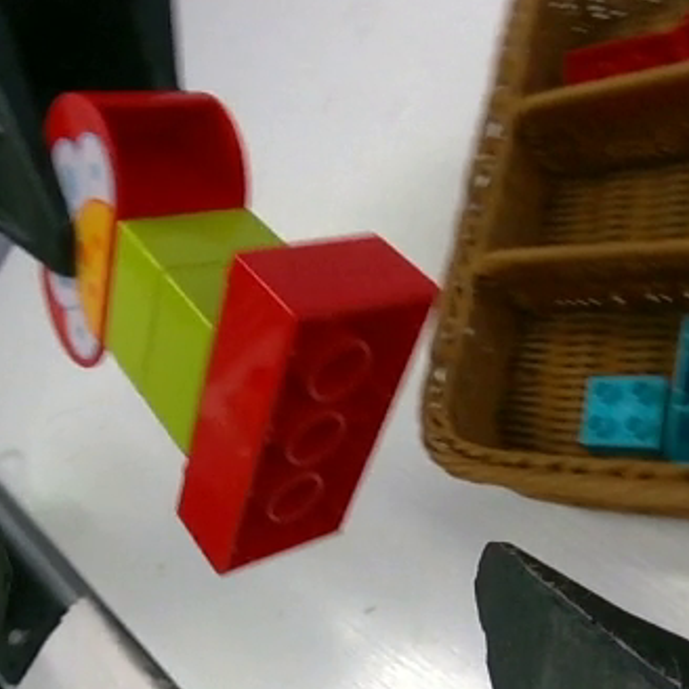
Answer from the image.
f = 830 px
is the gripper right of the tray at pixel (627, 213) Answer: no
how far till the fingertips are even with the tray
Answer in centimetres. Don't use digits. Answer: twenty-seven centimetres
